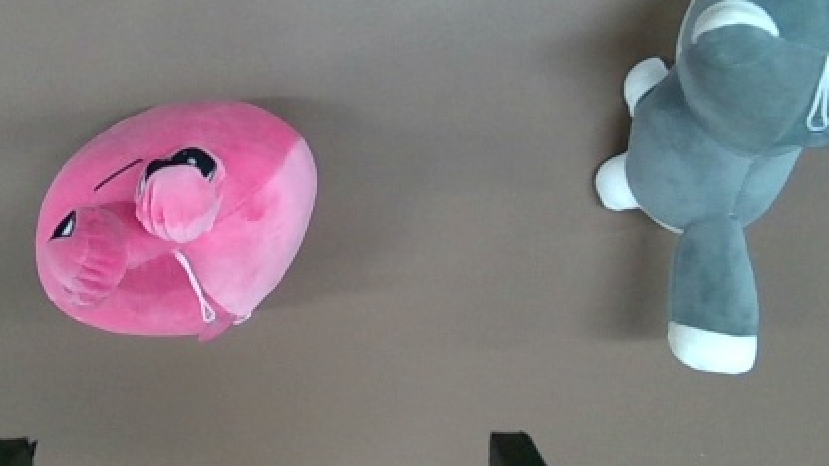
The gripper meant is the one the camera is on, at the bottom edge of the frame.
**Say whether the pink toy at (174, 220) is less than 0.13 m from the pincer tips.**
No.

